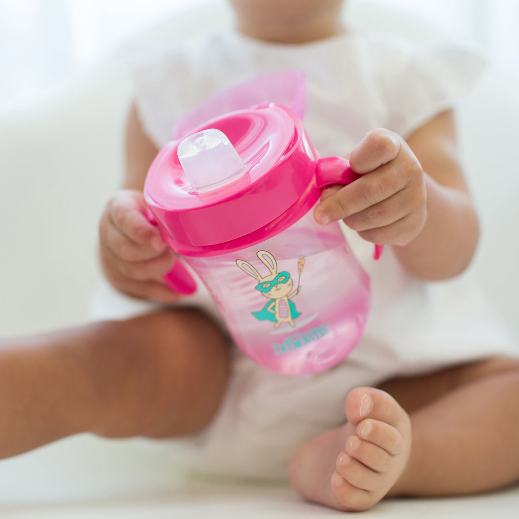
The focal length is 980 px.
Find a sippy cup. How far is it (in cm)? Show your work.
Pixel: (263, 237)
Edge pixels: (204, 123), (327, 368)
Apparent size = √((327 - 204)² + (368 - 123)²) = 274 px
Actual size ≈ 12.6 cm
Depth = focal length × actual size / apparent size = 980 × 12.6 / 274 = 45.1 cm
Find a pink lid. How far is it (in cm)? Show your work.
Pixel: (240, 195)
Edge pixels: (161, 228), (306, 137)
Apparent size = √((306 - 161)² + (228 - 137)²) = 171 px
Actual size ≈ 7.4 cm
Depth = focal length × actual size / apparent size = 980 × 7.4 / 171 = 42.4 cm
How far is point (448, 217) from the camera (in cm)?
53.8
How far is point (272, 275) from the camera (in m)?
0.448
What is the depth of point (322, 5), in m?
0.635
